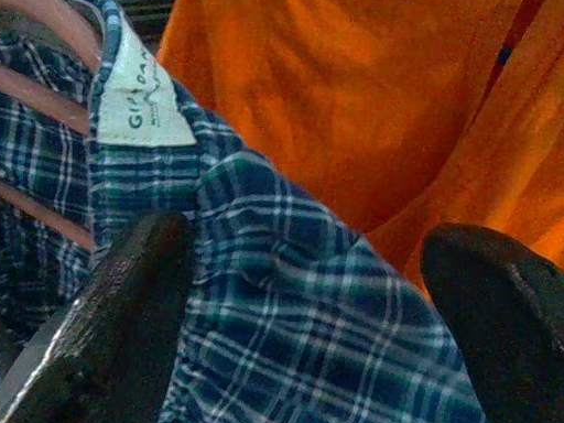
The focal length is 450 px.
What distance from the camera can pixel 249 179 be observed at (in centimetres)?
11.1

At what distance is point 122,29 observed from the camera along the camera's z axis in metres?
0.105

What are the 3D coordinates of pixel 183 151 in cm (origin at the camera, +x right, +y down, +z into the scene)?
(-2.4, -1.4, 10.8)

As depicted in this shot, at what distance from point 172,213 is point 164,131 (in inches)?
0.95

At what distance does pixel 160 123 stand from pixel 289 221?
40 mm

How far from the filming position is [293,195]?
114 mm

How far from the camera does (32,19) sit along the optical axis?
0.411ft

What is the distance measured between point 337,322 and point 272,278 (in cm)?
2.1

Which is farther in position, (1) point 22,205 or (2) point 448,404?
(1) point 22,205

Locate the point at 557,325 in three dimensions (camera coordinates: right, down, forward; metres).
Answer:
(0.040, 0.017, 0.064)

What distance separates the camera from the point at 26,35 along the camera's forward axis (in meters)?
0.130

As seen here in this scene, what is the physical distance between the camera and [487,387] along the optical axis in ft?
0.260

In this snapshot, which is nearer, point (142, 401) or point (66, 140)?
point (142, 401)

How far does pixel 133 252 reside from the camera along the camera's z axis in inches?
3.02

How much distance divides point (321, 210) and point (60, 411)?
7.5 centimetres

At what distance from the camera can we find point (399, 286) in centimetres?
11.5

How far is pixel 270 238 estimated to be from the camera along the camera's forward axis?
4.58 inches

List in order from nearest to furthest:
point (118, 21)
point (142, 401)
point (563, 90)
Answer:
point (142, 401) < point (118, 21) < point (563, 90)

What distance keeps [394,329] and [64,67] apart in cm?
11.8

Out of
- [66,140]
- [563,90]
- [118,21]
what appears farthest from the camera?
[563,90]

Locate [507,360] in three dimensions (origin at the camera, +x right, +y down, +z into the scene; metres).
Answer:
(0.038, 0.025, 0.073)

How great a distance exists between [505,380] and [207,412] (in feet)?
0.294

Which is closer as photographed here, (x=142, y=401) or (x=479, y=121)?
(x=142, y=401)
